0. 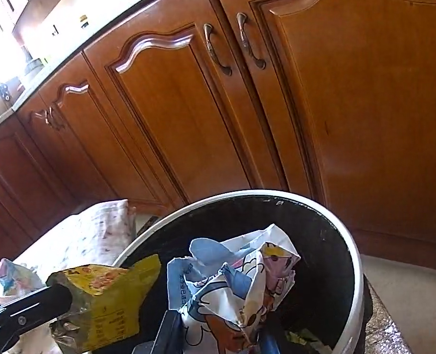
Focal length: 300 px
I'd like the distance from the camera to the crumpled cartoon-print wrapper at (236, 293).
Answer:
4.1 in
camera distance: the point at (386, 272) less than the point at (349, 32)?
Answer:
no
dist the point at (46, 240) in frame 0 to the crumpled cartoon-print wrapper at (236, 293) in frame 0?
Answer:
17.1 in
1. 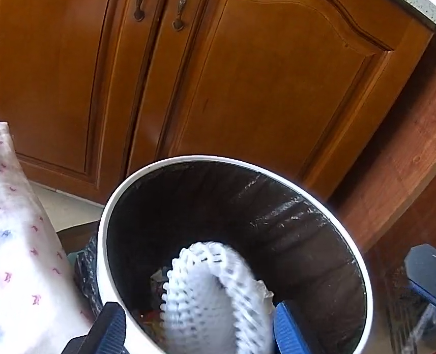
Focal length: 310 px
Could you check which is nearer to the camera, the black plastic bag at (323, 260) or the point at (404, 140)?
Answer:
the black plastic bag at (323, 260)
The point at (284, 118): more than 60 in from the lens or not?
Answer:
no
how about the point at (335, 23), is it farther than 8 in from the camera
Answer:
yes
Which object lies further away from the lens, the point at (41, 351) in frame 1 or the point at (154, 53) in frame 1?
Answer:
the point at (154, 53) in frame 1
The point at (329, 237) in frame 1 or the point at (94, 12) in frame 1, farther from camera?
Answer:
the point at (94, 12) in frame 1
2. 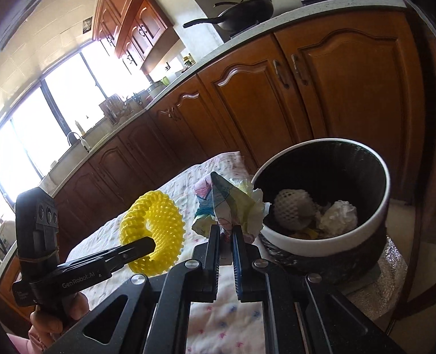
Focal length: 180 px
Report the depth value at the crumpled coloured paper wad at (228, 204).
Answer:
4.6 in
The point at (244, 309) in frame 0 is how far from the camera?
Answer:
3.9 in
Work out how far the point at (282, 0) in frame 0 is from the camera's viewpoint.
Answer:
16.2 in
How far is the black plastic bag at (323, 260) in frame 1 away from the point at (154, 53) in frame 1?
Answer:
17.8 in
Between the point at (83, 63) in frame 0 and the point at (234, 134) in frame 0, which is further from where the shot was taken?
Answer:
the point at (83, 63) in frame 0
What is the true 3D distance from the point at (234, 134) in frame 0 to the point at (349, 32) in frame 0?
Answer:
13.6 in
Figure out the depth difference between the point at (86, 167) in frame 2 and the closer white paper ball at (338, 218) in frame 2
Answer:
40.3 in
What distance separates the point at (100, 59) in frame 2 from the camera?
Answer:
59.2 in
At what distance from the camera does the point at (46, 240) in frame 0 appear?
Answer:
16.7 in
